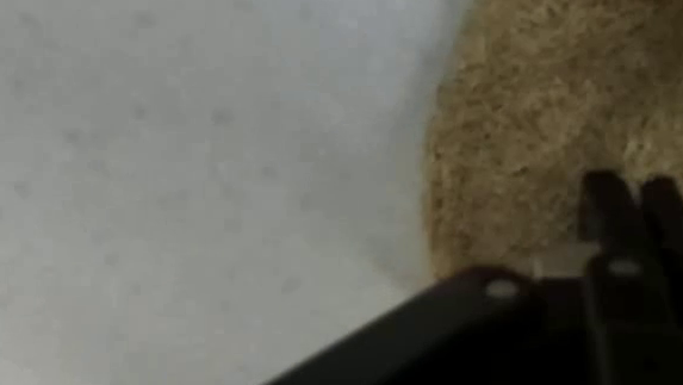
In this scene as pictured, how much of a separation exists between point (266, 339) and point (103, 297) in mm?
38

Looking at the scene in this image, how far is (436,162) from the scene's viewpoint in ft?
0.571

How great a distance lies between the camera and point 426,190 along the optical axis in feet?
0.586

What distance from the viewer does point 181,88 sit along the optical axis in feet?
0.607

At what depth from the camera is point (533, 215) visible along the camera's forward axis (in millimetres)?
170

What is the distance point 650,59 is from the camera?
0.154 m

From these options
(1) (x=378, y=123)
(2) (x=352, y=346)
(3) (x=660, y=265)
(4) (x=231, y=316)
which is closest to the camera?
(2) (x=352, y=346)

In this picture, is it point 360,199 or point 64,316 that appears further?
point 64,316

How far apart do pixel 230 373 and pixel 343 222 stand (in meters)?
0.049

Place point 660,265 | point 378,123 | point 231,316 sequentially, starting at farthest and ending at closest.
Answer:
point 231,316
point 378,123
point 660,265

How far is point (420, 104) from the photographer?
0.578 feet

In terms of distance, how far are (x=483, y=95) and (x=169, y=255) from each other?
81mm

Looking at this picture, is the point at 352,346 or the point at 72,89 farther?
the point at 72,89

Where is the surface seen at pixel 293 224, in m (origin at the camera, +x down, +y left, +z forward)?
(0.007, 0.010, 0.194)

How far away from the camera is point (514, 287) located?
0.119 m

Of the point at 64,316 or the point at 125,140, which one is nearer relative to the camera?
the point at 125,140

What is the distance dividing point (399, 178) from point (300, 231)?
0.026 m

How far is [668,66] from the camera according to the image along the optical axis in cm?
15.4

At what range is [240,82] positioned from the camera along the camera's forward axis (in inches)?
7.16

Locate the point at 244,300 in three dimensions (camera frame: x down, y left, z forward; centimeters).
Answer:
(2.4, 2.1, 20.4)

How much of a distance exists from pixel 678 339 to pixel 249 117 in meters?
0.109

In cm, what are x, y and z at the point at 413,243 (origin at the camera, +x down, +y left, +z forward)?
(1.1, -1.6, 19.0)
